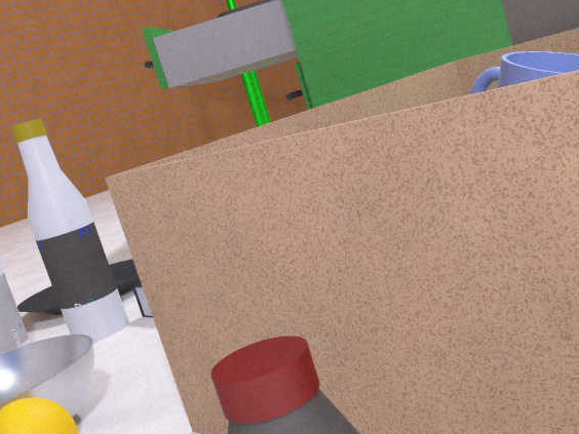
What is the Euclidean distance between the bottle near (68, 241) and the point at (251, 363)? (in cm) Roughly is fine. Digits only.

57

Compute the depth of the bottle near (68, 241) in camera coordinates. (in cm) Roughly is fine. Digits only.

75

From this vantage point, how far off is the point at (546, 78)? (in cm) Roughly is fine. Digits only.

23

